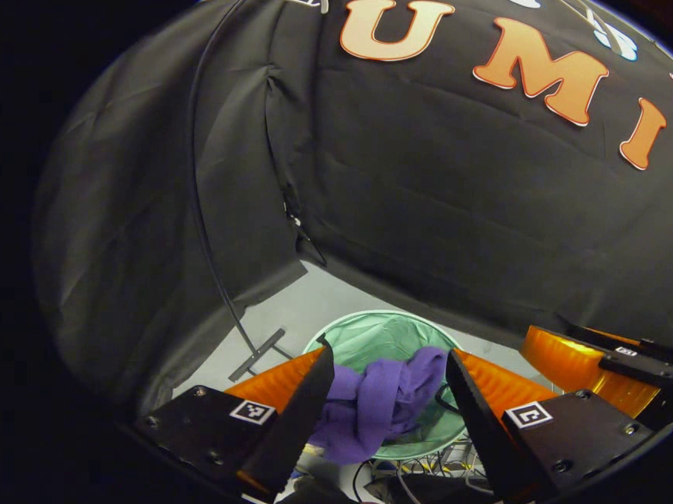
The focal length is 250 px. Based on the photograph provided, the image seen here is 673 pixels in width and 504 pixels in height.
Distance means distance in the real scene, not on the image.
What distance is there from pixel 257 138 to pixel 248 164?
10.0 centimetres

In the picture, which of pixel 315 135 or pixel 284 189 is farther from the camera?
pixel 284 189

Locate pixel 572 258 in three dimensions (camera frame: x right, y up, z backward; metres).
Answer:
(0.740, -0.030, -0.514)

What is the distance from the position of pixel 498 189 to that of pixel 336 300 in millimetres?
654

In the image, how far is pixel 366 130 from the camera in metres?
0.609

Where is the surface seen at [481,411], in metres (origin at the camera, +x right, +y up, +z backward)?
(0.056, -0.081, -0.072)

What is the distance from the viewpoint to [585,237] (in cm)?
45.2

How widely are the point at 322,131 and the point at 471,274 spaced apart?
72.8cm

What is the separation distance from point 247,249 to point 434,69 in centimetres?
82.5

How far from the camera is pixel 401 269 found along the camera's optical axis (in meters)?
0.866

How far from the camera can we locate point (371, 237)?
0.832 meters

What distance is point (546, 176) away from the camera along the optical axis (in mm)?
436

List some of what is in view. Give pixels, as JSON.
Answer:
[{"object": "green mesh laundry hamper", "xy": [381, 333]}]

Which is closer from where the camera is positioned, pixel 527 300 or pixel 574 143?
pixel 574 143

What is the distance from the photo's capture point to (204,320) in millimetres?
718

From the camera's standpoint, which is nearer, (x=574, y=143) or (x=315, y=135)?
(x=574, y=143)

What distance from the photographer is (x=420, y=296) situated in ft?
3.023

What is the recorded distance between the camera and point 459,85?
41.3cm
